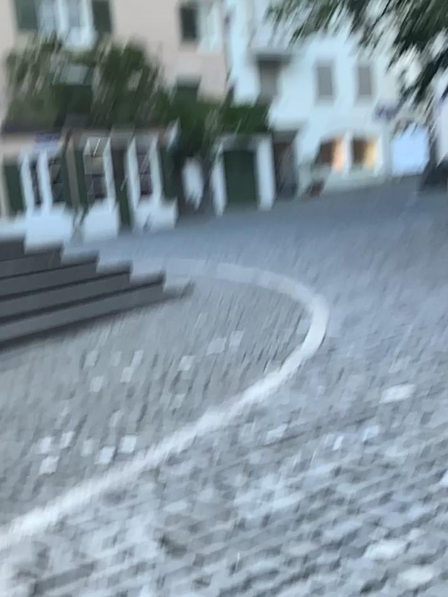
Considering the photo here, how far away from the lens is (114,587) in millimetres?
3428

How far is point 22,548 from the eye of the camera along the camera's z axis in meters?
3.81

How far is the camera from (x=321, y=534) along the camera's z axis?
369 centimetres

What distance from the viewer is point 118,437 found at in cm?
487

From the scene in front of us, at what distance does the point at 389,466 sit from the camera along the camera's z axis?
4330 millimetres
